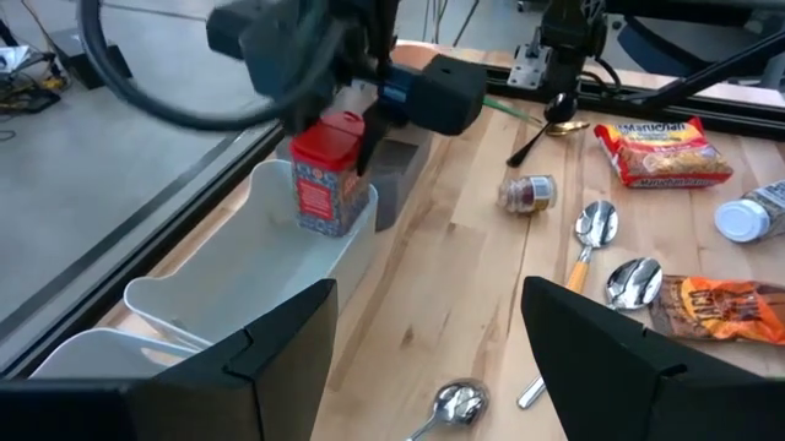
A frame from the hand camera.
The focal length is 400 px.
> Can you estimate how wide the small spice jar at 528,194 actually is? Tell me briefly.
Something like 4.0 centimetres.
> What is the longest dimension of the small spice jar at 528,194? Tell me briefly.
That's around 6.3 centimetres.
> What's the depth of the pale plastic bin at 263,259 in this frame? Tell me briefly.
Depth: 41.7 centimetres.
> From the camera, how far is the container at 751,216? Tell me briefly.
I'd estimate 41.3 centimetres.
